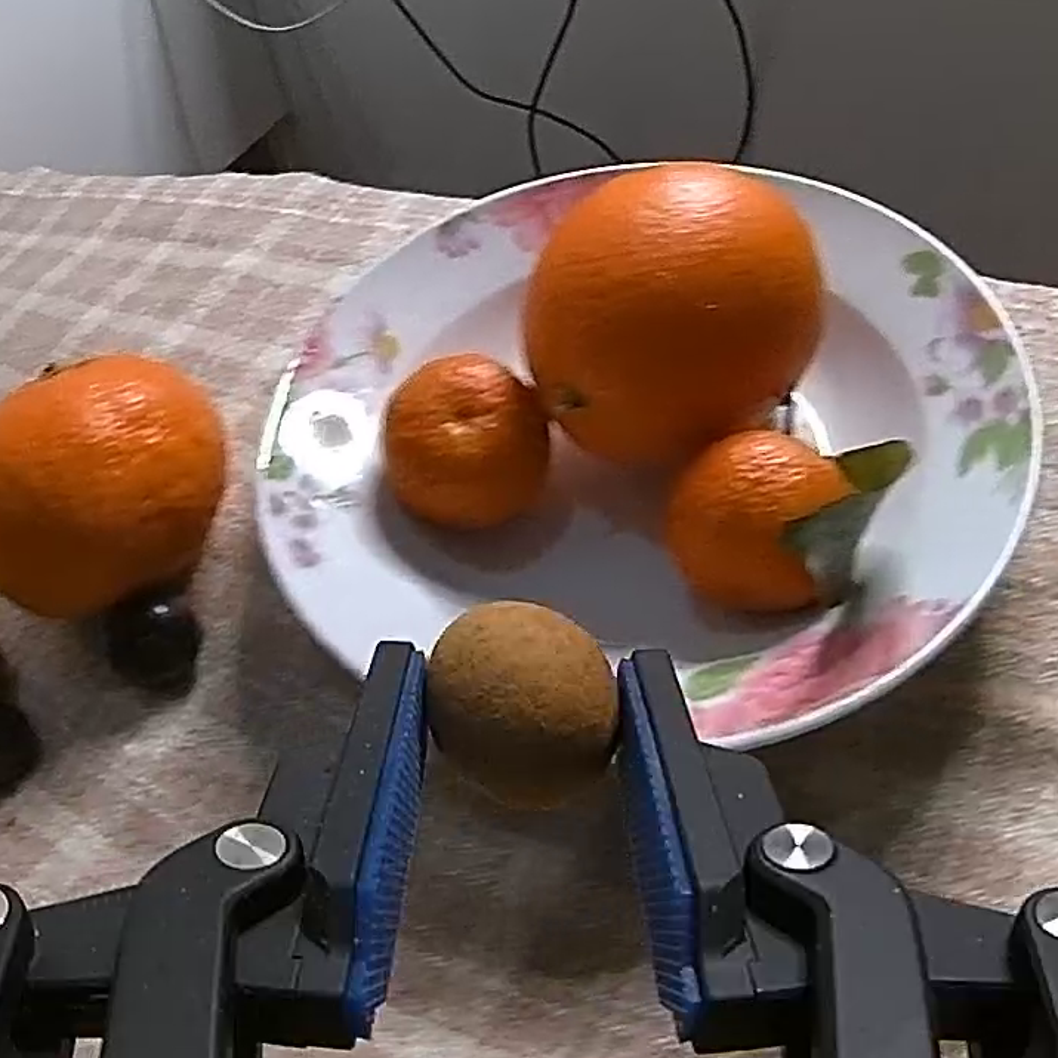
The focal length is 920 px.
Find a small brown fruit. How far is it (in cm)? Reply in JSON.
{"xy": [524, 700], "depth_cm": 10.9}
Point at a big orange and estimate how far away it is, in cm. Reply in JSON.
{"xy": [672, 307], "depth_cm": 17.7}
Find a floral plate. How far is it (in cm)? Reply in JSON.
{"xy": [919, 354], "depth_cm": 20.6}
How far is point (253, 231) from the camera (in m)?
0.342
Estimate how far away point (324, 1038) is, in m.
0.066
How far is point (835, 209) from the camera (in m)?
0.235
